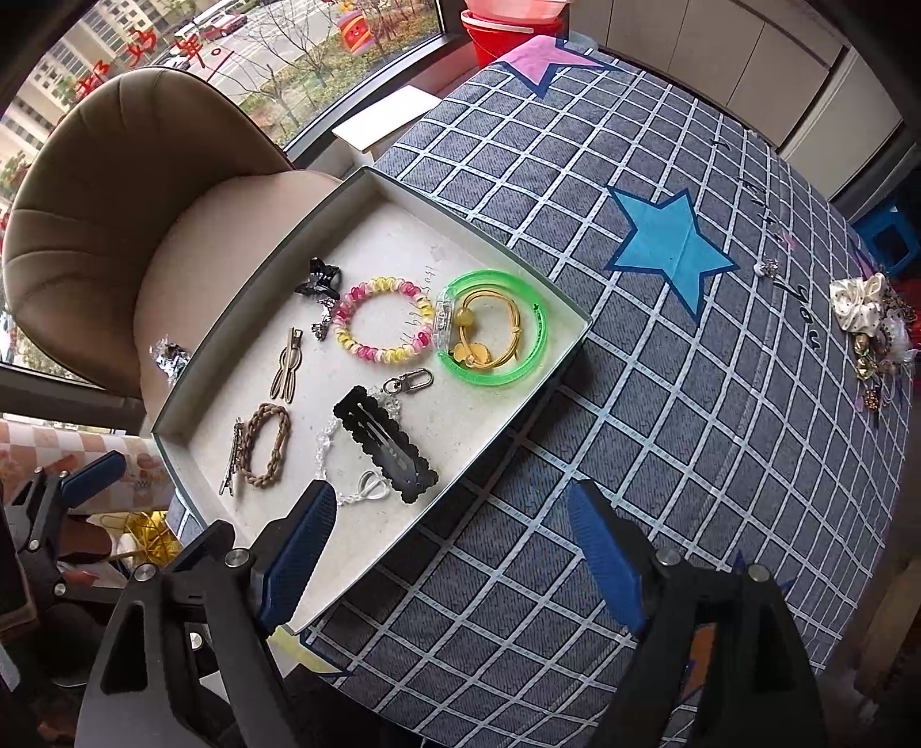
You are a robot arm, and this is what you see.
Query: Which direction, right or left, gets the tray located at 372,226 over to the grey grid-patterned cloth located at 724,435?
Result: Right.
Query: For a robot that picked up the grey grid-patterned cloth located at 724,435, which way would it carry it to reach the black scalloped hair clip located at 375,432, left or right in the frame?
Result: Left.
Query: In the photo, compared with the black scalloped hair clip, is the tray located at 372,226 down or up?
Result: Up.
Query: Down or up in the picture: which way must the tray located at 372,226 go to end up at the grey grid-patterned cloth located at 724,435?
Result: Down.
